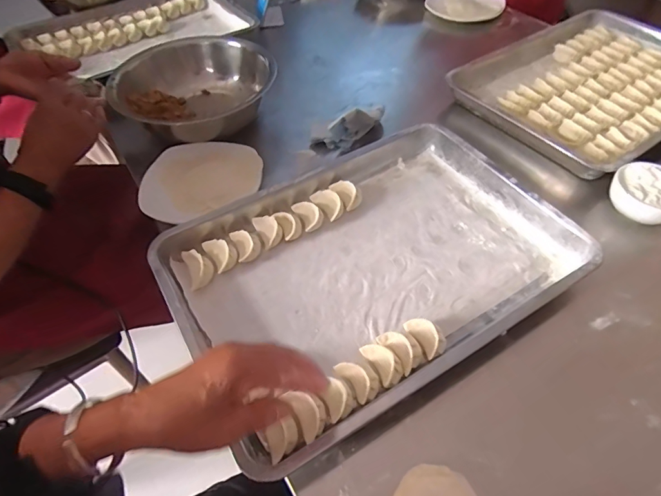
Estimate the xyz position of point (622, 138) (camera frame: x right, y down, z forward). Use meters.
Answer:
(0.488, -0.183, 0.705)

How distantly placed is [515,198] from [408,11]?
87.3cm

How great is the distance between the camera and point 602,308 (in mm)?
525

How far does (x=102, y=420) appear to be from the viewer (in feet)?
0.94

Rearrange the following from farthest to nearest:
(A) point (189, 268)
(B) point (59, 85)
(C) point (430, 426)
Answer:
(B) point (59, 85), (A) point (189, 268), (C) point (430, 426)

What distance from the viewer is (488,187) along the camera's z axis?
2.087ft

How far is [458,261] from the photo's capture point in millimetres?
573

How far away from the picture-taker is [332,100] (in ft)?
2.79

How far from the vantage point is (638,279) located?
55.3 cm

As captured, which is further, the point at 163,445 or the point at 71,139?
the point at 71,139

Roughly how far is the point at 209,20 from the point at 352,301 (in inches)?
37.56

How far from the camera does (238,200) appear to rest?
1.995 ft

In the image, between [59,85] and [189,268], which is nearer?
[189,268]

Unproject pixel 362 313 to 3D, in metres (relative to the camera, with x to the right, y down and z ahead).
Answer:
(0.040, 0.082, 0.526)

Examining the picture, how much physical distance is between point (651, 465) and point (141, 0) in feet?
4.24

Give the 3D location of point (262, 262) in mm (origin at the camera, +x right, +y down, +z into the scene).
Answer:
(-94, 20, 583)

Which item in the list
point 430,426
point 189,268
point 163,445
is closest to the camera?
point 163,445

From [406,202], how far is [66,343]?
550mm

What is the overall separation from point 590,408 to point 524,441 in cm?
8.3

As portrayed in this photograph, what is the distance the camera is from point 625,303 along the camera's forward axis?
0.53 meters

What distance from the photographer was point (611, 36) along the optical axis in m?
0.92

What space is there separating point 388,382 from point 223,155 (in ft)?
1.53

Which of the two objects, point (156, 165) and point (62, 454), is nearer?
point (62, 454)
